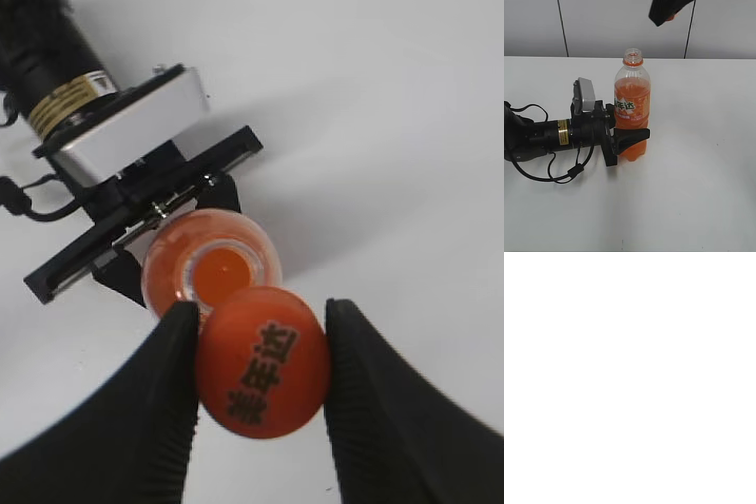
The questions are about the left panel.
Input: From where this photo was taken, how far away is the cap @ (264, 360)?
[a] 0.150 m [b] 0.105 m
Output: [b]
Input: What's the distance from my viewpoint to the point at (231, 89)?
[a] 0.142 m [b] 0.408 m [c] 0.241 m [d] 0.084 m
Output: [b]
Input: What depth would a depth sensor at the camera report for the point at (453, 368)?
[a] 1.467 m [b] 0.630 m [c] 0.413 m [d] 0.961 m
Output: [c]
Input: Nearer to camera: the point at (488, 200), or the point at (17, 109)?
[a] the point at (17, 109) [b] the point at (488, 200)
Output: [a]
